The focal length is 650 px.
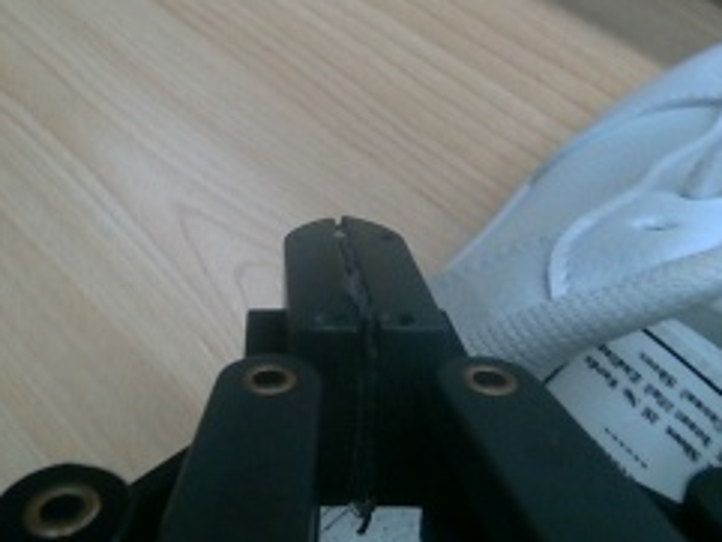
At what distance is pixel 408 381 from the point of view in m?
0.081

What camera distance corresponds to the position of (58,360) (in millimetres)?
177

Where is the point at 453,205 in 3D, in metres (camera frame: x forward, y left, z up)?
(0.209, -0.028, 0.021)

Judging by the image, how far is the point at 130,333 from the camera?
0.597 feet

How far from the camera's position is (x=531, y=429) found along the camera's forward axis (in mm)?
67

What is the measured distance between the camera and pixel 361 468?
81 millimetres

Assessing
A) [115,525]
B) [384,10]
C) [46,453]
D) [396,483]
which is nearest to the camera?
[115,525]

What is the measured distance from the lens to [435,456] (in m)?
0.076

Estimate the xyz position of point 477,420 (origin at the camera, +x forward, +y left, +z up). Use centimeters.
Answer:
(6.7, -1.1, -1.5)

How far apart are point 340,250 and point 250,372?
44mm

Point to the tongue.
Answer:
(684,393)

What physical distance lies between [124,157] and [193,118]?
0.027m

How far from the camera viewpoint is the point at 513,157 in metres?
0.219

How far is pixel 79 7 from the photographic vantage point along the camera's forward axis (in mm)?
235

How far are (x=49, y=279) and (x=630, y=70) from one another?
0.686ft

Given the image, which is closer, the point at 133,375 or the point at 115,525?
the point at 115,525

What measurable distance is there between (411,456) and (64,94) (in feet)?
0.639

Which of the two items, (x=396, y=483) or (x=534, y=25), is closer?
(x=396, y=483)
